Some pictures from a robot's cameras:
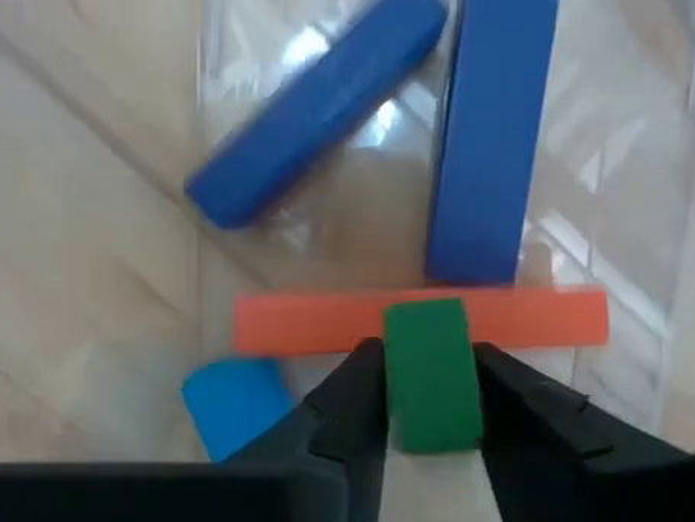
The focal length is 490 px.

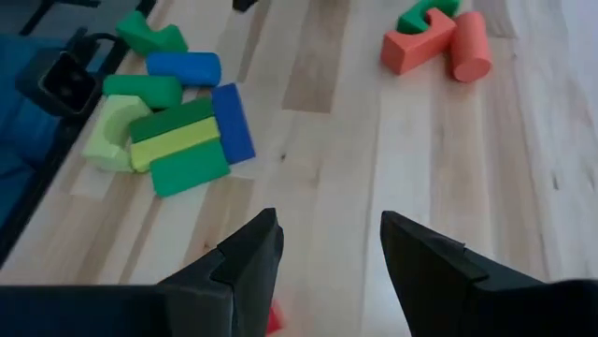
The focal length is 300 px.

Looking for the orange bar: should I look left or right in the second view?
right
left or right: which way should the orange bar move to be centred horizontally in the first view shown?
left
